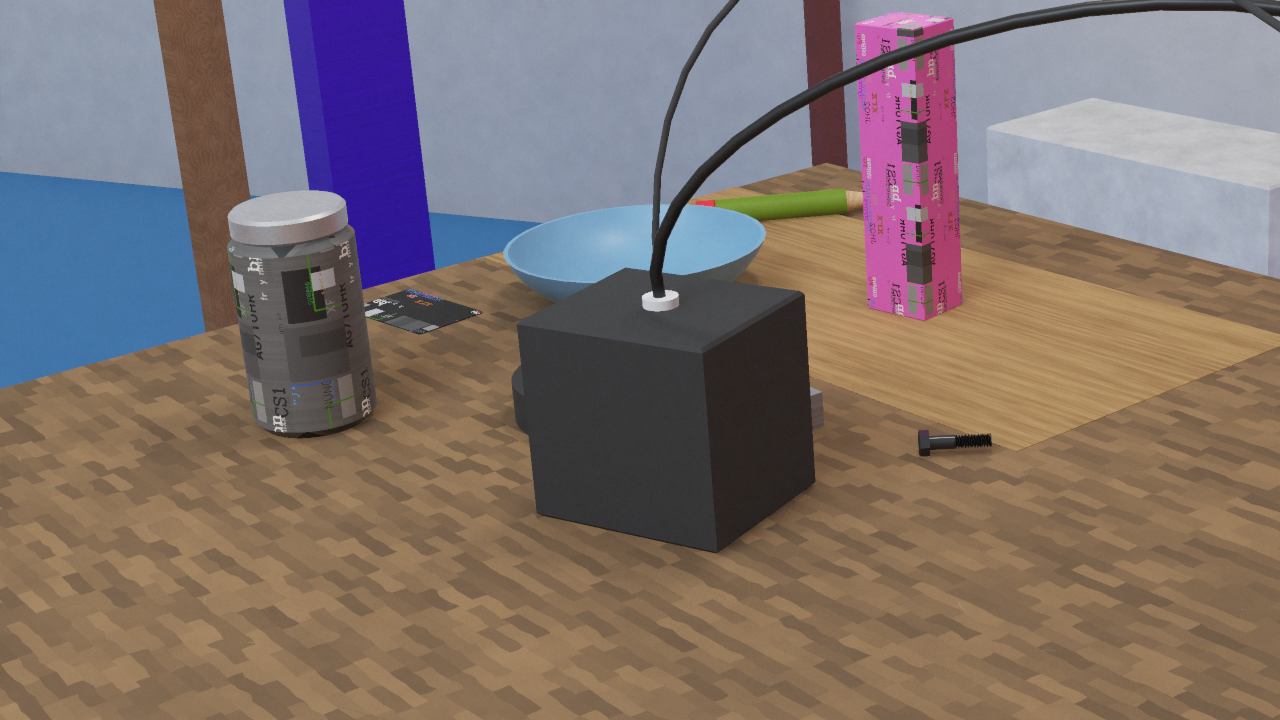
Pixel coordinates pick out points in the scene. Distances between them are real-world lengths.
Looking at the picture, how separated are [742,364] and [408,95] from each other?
6.282 feet

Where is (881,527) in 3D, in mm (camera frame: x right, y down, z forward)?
(121, 84, 1091)

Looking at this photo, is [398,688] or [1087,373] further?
[1087,373]

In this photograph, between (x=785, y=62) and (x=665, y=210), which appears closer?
(x=665, y=210)

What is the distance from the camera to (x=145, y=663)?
3.331 ft

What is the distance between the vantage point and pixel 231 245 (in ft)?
4.105

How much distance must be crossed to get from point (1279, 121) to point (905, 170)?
255.9 centimetres

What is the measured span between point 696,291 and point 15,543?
0.388 meters

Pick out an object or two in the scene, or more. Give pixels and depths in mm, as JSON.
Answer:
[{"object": "jar", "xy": [301, 313], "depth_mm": 1240}, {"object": "box", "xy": [909, 169], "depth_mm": 1347}]

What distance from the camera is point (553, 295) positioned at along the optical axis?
140.5 cm

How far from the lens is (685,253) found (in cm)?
151.0

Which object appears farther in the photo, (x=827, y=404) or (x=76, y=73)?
(x=76, y=73)

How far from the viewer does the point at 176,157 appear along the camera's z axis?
5103mm

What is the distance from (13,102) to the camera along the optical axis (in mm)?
5328

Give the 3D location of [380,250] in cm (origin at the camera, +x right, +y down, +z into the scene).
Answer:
(-35.2, -14.9, 294.8)

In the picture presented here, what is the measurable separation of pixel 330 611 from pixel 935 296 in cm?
49.6

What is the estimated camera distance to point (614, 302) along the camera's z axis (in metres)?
1.116

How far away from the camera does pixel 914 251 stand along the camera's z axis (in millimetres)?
1364
